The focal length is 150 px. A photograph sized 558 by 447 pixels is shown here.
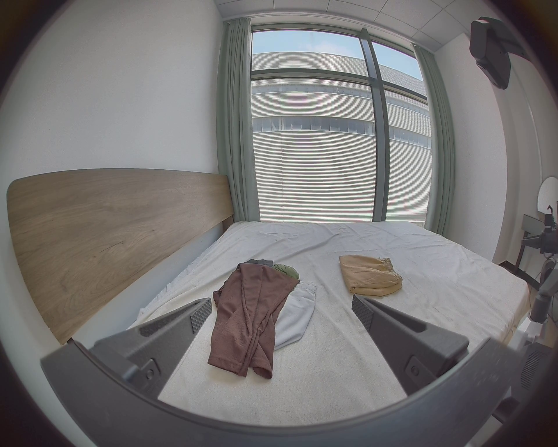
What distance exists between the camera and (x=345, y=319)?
1.300ft

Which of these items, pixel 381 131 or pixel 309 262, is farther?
pixel 381 131

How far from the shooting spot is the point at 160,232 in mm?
547

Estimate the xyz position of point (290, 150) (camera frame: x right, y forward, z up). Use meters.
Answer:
(0.117, 1.437, 0.744)

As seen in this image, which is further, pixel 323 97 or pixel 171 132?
pixel 323 97

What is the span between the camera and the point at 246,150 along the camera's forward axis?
1281 mm

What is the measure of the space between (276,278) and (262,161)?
1.258 meters

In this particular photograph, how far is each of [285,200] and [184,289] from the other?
4.054 feet

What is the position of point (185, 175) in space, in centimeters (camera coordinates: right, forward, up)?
(-52.5, 74.9, 27.4)

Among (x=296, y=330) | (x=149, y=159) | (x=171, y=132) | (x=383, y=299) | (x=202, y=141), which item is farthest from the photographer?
(x=202, y=141)

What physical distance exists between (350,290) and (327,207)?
115.4 centimetres

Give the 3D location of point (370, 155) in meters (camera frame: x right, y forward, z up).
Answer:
(1.020, 1.422, 0.760)

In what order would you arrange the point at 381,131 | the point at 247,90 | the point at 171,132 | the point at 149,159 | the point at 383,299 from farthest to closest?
the point at 381,131 > the point at 247,90 > the point at 171,132 > the point at 149,159 > the point at 383,299

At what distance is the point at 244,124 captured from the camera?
3.981 ft

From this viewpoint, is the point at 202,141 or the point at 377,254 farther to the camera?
the point at 202,141

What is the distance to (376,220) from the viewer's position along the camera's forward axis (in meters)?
1.547

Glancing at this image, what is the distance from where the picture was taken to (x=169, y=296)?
0.436 m

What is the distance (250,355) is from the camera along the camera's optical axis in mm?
268

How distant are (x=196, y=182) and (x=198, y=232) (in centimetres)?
31.3

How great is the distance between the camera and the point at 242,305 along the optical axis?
41.5cm

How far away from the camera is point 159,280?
514 millimetres

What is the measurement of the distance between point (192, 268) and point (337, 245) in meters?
0.837

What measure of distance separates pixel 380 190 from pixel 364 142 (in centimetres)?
55.6
